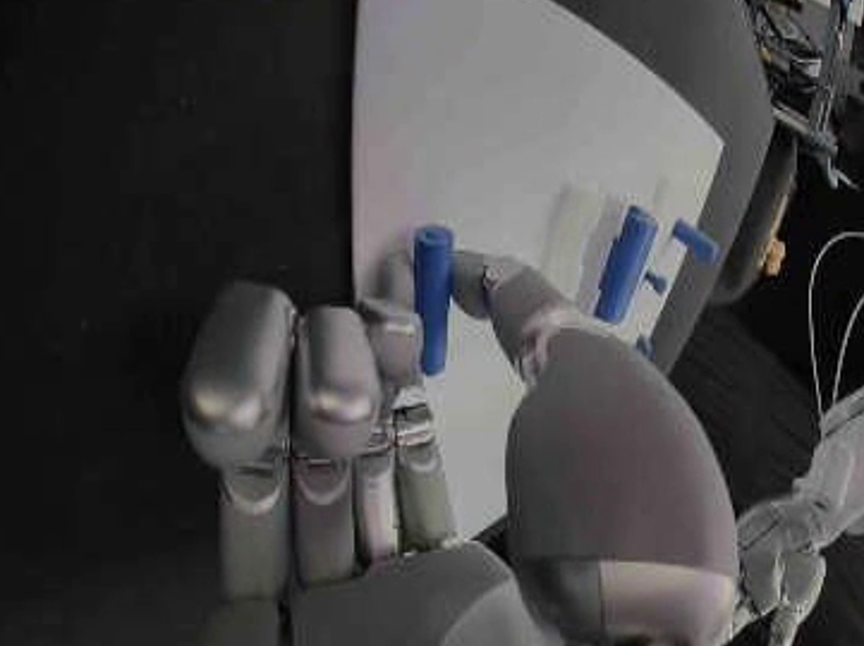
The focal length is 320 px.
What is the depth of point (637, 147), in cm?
16.4
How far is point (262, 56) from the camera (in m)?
0.066
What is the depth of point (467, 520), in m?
0.310
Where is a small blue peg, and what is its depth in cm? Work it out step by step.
Pixel: (434, 300)
Edge pixels: (434, 226), (434, 376)
Size in the image = 376 - 226 = 150 px
Physical size ≈ 5.6 cm
Depth = focal length * physical size / size in the image = 320 * 5.6 / 150 = 11.9 cm
